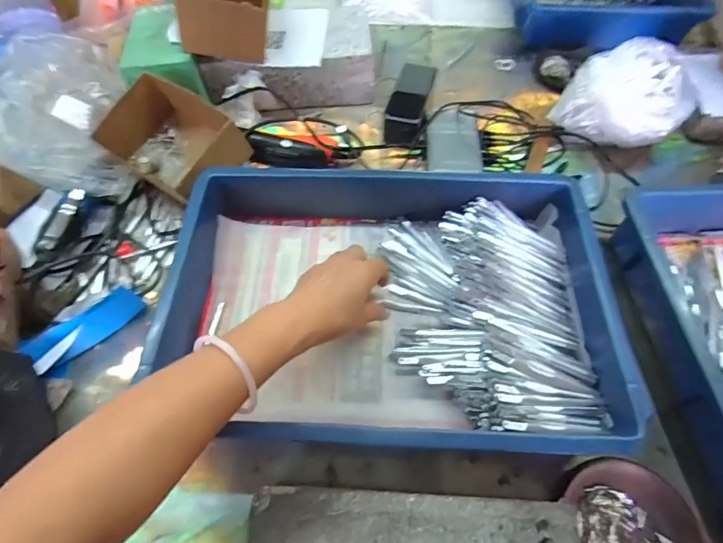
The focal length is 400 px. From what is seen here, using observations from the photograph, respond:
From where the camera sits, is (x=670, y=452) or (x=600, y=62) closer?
(x=670, y=452)

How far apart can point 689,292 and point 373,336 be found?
13.91 inches

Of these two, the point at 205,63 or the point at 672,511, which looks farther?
the point at 205,63

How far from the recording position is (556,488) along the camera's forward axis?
0.366m

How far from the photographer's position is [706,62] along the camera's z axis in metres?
0.595

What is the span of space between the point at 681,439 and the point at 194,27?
0.701 meters

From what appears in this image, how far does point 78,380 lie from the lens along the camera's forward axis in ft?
1.344

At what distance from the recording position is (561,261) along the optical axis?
44.4 centimetres

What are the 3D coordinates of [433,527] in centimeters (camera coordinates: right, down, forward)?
(5.4, 19.3, 30.1)

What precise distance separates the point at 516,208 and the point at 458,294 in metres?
0.143

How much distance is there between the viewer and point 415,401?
1.299 feet

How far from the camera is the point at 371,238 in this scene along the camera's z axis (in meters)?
0.493

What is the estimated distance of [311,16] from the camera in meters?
0.626

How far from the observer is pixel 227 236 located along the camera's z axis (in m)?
0.483

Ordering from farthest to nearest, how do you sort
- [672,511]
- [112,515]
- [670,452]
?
[670,452] > [672,511] > [112,515]

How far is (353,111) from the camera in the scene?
2.071 feet

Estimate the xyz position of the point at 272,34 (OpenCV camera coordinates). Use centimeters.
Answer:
(-13.3, -35.3, 59.5)

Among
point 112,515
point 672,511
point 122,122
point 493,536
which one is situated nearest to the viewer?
point 112,515

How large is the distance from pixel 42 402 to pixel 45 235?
7.35 inches

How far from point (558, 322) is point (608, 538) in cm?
18.7

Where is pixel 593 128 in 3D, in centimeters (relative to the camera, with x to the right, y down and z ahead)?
(32.1, -19.8, 55.3)

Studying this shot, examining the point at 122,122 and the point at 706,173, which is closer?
the point at 122,122

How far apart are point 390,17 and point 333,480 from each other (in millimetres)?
797
